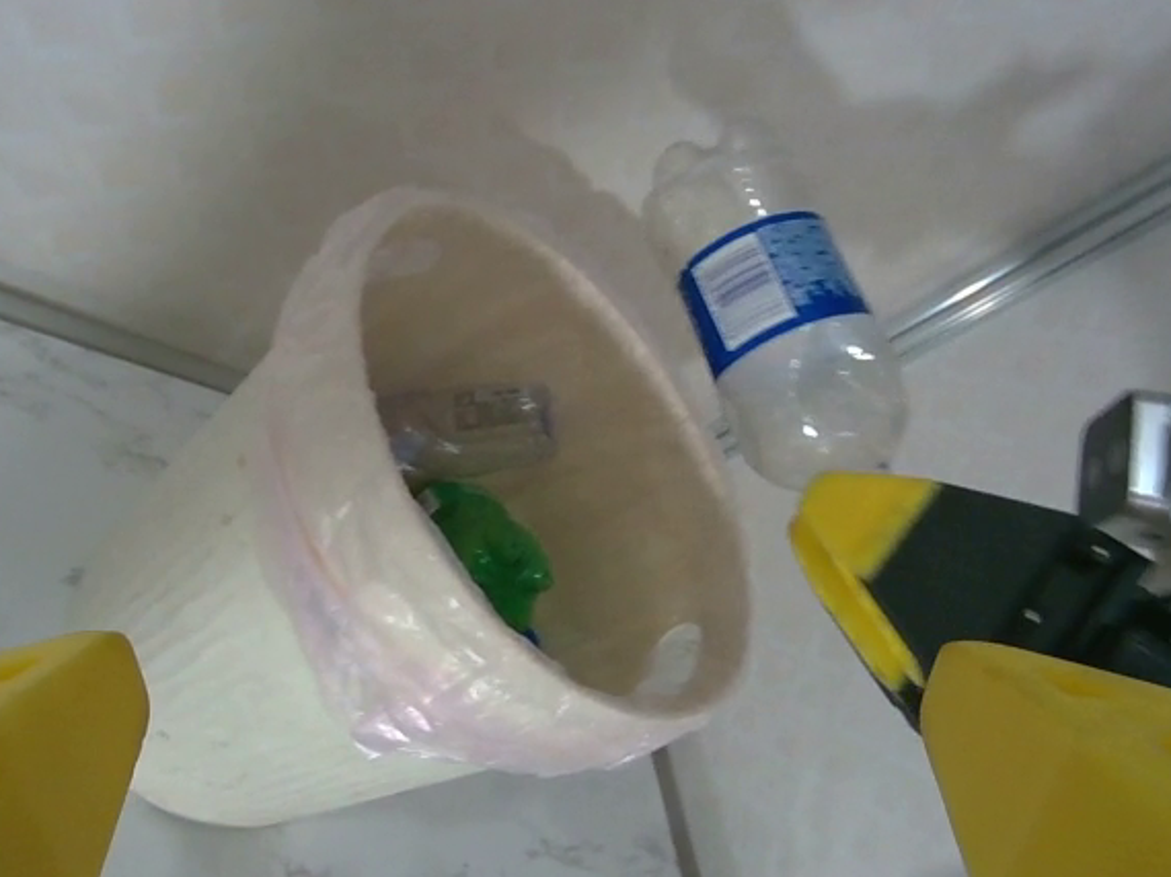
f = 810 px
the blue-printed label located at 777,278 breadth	51 millimeters
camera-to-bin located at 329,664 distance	291 millimeters
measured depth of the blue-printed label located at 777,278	261 millimeters
